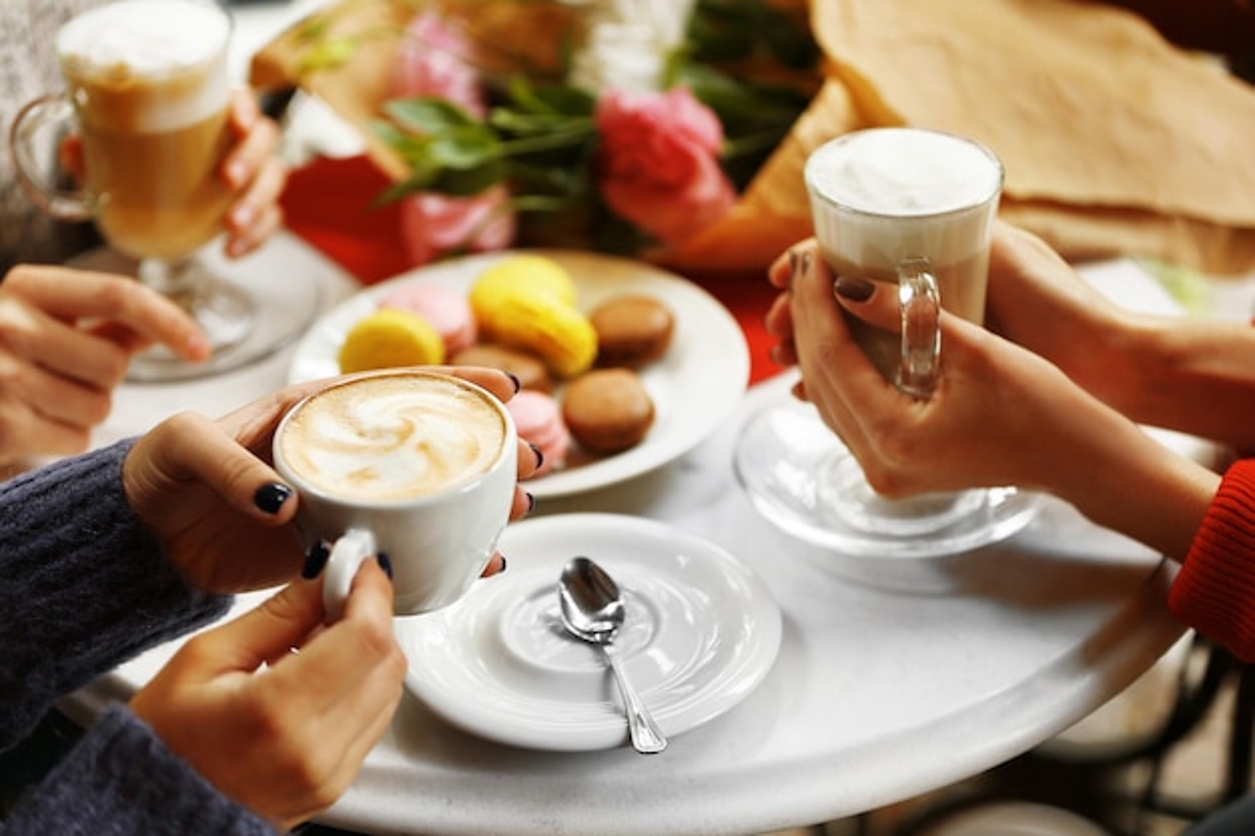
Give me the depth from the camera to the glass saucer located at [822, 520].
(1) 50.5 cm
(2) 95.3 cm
(2)
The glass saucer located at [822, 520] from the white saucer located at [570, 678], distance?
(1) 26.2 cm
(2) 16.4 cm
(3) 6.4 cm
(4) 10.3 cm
(2)
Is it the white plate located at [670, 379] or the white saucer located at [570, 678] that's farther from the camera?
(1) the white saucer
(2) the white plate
(2)
